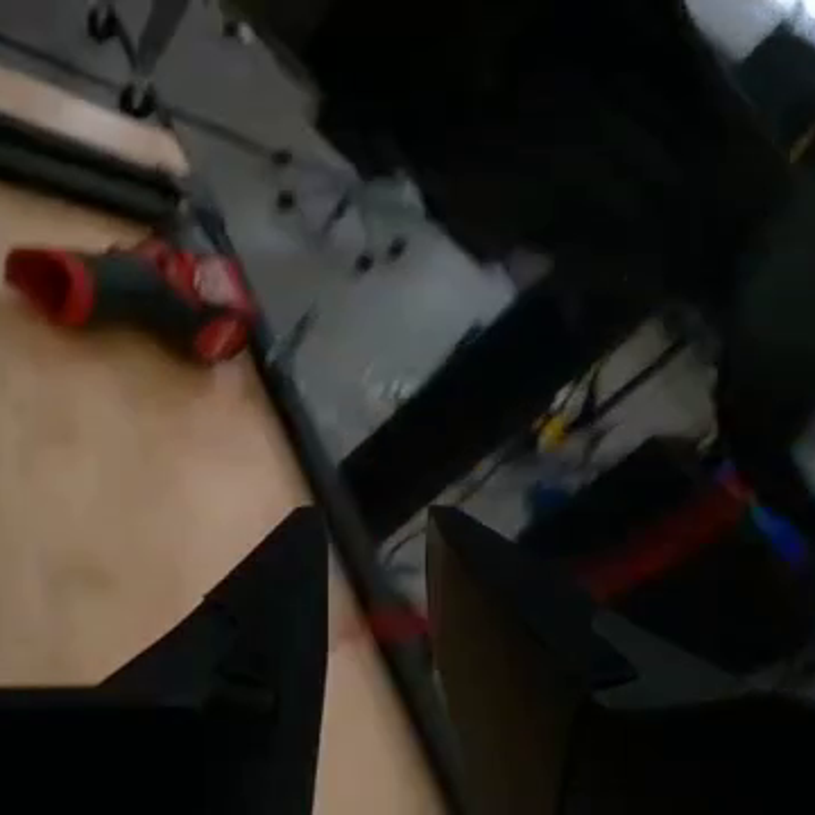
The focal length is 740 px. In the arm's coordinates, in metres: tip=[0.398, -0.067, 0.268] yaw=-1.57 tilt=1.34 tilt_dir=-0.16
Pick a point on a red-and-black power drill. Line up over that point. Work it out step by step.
Red-and-black power drill: at (157, 286)
Going straight down, the gripper lands: below the image
Error right in the image: about -0.009 m
Error up in the image: about 0.393 m
Image right, in the arm's axes = (cos(yaw), sin(yaw)) = (cos(-1.57), sin(-1.57)) = (0.001, -1.000)
Image up, in the arm's axes = (-sin(yaw), cos(yaw)) = (1.000, 0.001)
Move = error right * image right + error up * image up = -0.009 * (0.001, -1.000) + 0.393 * (1.000, 0.001) = (0.393, 0.009) m
Target = tip + move = (0.398, -0.067) + (0.393, 0.009) = (0.791, -0.058) m
Distance to move = sqrt(0.393^2 + 0.009^2) = 0.393 m
Lined up to begin with (within 0.02 m)? 0.393 >= 0.02, so no
